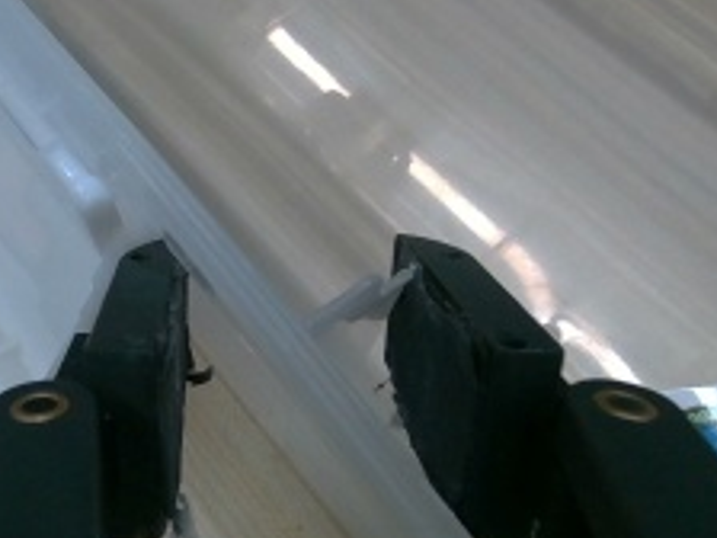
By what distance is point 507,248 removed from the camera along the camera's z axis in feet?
0.647

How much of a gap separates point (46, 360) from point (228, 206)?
0.064 metres

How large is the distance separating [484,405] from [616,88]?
0.172 metres

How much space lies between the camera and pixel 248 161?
19.8 centimetres

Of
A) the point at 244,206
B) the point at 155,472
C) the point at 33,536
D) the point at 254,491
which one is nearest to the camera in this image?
the point at 33,536

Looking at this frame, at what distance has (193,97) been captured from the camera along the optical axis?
205 mm

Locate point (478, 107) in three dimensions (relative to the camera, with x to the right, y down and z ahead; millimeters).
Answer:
(34, -48, 214)

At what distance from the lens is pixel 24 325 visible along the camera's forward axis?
169mm

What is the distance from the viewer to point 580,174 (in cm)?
20.9

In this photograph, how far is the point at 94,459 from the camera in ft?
0.191

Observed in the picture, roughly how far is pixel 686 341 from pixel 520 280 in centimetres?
4.2

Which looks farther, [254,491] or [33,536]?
[254,491]

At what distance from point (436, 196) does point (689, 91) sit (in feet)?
0.277

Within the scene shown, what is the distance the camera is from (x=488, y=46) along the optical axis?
0.731 ft

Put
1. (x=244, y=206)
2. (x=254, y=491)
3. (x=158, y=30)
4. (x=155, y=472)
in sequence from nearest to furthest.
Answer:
(x=155, y=472) → (x=254, y=491) → (x=244, y=206) → (x=158, y=30)

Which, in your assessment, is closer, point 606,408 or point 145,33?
point 606,408

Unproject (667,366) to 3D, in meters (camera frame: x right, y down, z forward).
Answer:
(0.075, 0.024, 0.190)

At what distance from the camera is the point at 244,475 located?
0.546ft

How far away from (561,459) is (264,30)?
0.179m

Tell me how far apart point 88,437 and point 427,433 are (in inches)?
1.77

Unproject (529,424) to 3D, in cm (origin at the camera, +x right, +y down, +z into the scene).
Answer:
(1.7, 1.6, 7.7)

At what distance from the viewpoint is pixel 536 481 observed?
79 millimetres

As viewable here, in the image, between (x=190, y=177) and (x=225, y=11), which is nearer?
(x=190, y=177)
